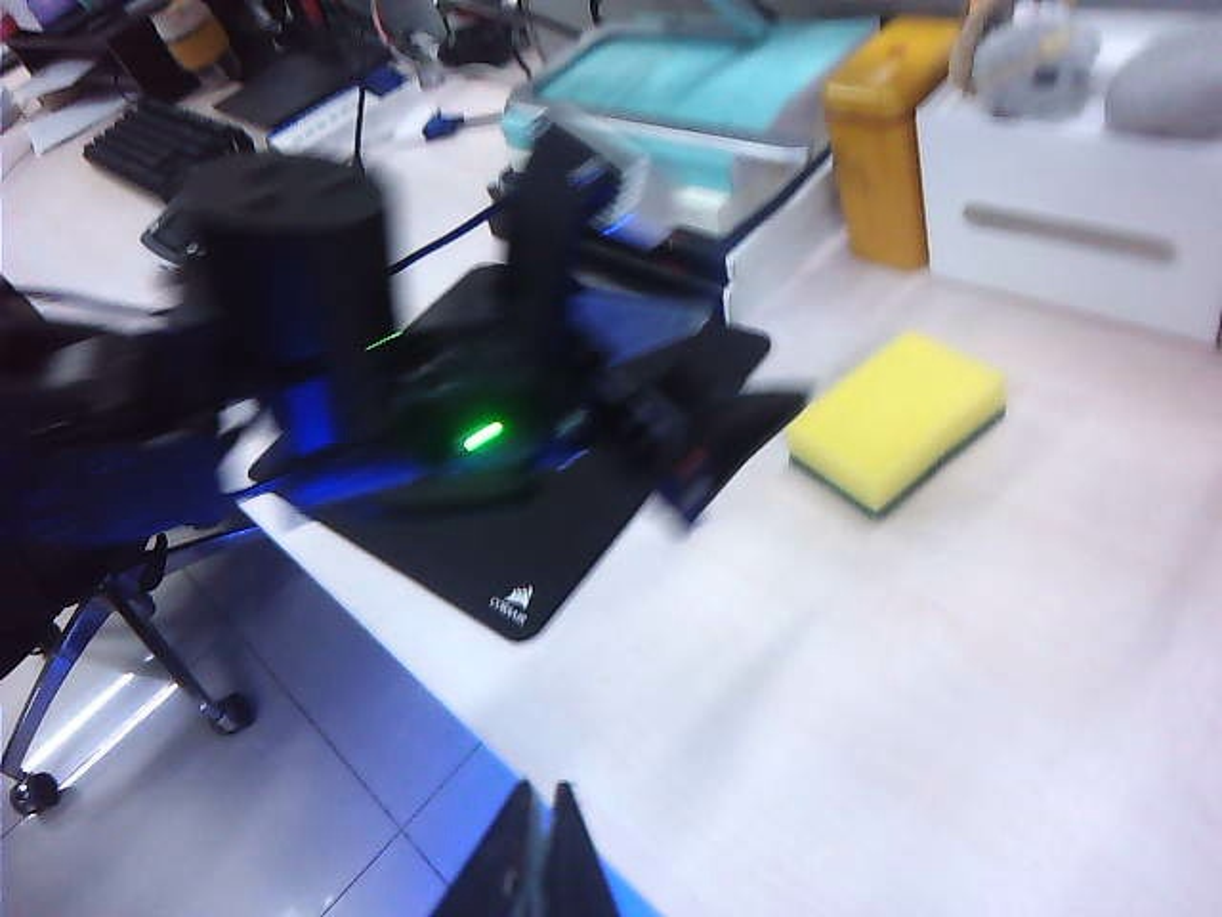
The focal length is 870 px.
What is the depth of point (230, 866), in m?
1.31
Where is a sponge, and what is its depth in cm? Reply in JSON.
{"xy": [919, 400], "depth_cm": 47.3}
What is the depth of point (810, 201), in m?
0.61
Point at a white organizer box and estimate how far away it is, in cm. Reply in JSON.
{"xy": [1075, 214], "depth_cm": 47.5}
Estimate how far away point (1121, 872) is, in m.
0.33
